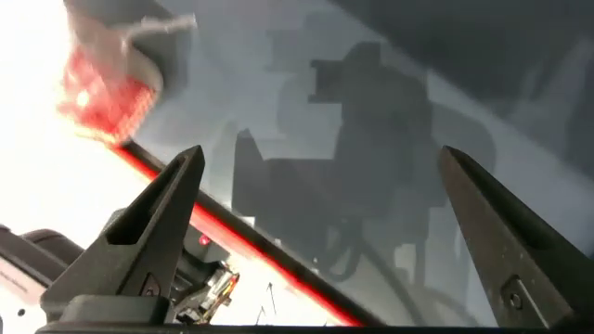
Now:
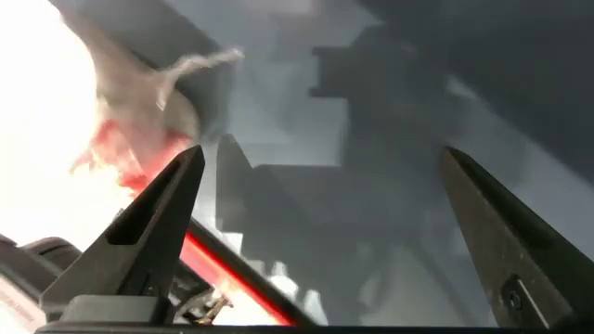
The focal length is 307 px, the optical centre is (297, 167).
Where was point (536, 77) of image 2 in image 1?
[442, 25]
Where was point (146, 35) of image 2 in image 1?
[116, 13]
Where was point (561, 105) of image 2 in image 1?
[464, 46]
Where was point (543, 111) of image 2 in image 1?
[449, 53]
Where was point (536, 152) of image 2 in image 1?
[447, 86]
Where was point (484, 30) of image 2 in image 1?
out of view
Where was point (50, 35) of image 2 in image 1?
out of view
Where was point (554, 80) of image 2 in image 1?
[456, 27]
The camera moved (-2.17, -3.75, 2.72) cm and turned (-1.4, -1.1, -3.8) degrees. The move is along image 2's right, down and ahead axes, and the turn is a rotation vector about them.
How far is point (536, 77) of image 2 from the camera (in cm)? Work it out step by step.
In image 1: (442, 25)
Lens distortion: small
With the camera's turn undone = (442, 25) rotated by (1.4, 1.1, 3.8) degrees = (461, 25)
Shift in x = 461 − 536 = -75 px
Pixels from centre = 461 − 297 = 164 px
Depth = (focal length × move right − pixels from centre × move ahead) / shift = (307 × (-2.17) − 164 × 2.72) / (-75) = (-666.19 − 446.08) / (-75) = -1112.27 / (-75) = 14.8 cm
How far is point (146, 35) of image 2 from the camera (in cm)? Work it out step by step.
In image 1: (116, 13)
Lens distortion: small
With the camera's turn undone = (116, 13) rotated by (1.4, 1.1, 3.8) degrees = (132, -6)
Shift in y = -6 − 35 = -41 px
Pixels from centre = -6 − 167 = -173 px
Depth = (focal length × move down − pixels from centre × move ahead) / shift = (307 × (-3.75) − (-173) × 2.72) / (-41) = (-1151.25 − (-470.56)) / (-41) = -680.69 / (-41) = 16.6 cm
